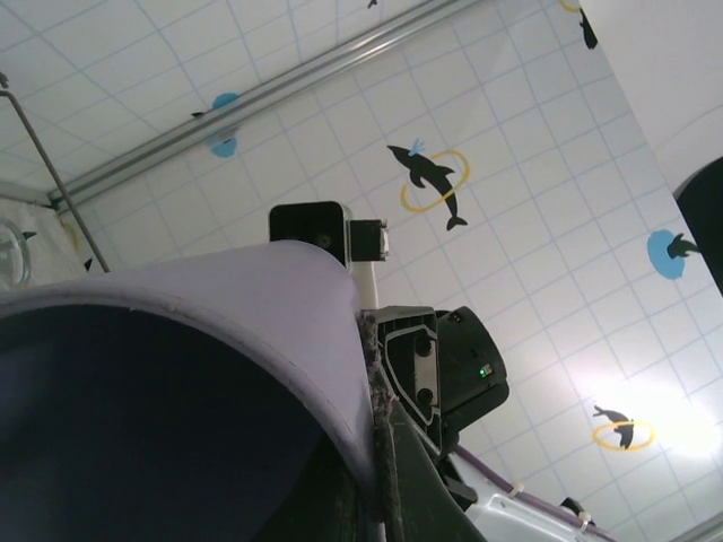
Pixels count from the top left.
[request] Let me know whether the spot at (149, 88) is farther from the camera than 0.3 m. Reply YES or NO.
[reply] YES
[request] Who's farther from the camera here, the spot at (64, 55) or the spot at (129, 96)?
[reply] The spot at (129, 96)
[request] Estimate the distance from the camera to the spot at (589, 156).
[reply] Roughly 0.782 m
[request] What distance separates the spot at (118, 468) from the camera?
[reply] Roughly 0.120 m
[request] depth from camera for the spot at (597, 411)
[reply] Roughly 0.792 m
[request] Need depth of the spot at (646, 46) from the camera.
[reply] Roughly 1.092 m
